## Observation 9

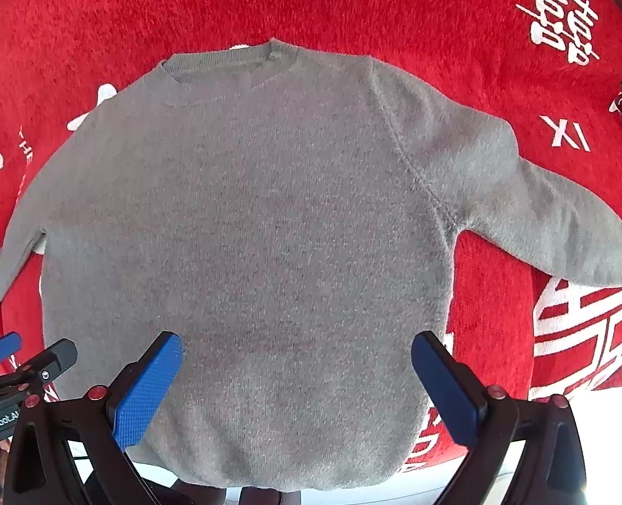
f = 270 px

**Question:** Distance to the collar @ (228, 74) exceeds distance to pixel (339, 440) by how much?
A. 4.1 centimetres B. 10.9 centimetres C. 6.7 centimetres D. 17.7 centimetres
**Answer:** C.

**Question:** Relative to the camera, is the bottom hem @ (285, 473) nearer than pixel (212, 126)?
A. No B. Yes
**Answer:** B.

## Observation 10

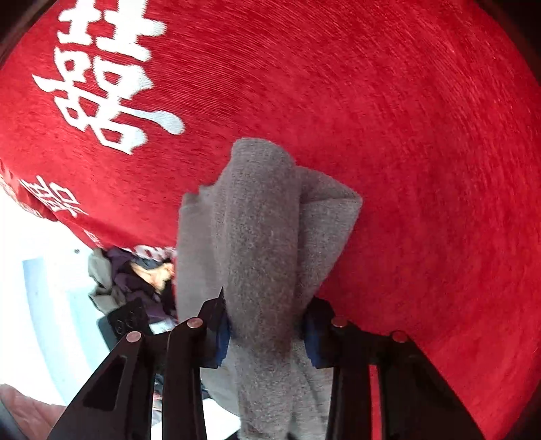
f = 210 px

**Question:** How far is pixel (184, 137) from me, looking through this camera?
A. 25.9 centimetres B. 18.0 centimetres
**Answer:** B.

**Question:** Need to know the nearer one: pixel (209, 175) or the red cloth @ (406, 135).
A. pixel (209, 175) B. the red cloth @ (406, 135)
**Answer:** B.

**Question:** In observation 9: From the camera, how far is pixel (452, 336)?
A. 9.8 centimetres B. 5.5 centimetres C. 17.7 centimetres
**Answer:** C.

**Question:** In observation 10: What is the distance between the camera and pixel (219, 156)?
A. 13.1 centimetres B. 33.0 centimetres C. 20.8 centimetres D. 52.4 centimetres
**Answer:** C.

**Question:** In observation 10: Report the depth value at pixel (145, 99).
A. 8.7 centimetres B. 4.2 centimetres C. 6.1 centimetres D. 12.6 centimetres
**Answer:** D.

